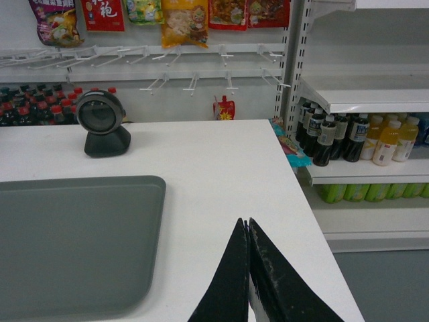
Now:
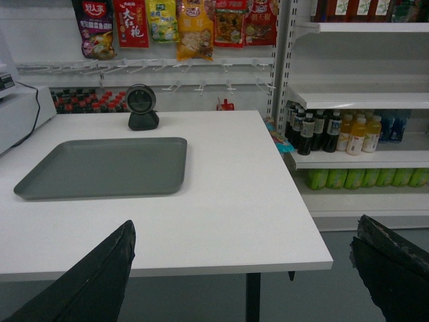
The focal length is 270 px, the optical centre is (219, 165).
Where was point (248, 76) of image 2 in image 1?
[252, 66]
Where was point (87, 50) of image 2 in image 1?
[45, 35]
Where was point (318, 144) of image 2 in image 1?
[338, 151]
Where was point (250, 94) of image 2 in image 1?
[254, 89]
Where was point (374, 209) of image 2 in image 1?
[400, 230]
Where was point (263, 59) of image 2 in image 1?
[272, 45]
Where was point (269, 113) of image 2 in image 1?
[277, 111]
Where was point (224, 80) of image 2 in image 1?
[223, 73]
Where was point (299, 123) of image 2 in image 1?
[316, 126]
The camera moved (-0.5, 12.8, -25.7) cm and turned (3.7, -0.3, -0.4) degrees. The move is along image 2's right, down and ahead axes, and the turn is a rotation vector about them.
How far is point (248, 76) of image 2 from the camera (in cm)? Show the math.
In image 1: (252, 66)
Lens distortion: small
Without the rotation = (252, 66) rotated by (-3.7, 0.3, 0.4) degrees = (253, 86)
Shift in y = 86 − 76 = 10 px
Pixels from centre = 86 − 165 = -79 px
Depth = (focal length × move down − pixels from centre × move ahead) / shift = (270 × 12.8 − (-79) × (-25.7)) / 10 = (3456 − 2030.3) / 10 = 1425.7 / 10 = 142.6 cm
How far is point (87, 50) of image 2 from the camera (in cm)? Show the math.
In image 1: (45, 35)
Lens distortion: small
Without the rotation = (45, 35) rotated by (-3.7, 0.3, 0.4) degrees = (53, 55)
Shift in x = 53 − 87 = -34 px
Pixels from centre = 53 − 219 = -166 px
Depth = (focal length × move right − pixels from centre × move ahead) / shift = (270 × (-0.5) − (-166) × (-25.7)) / (-34) = (-135 − 4266.2) / (-34) = -4401.2 / (-34) = 129.4 cm
